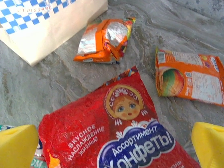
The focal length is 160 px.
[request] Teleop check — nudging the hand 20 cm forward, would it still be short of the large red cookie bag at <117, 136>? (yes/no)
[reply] No.
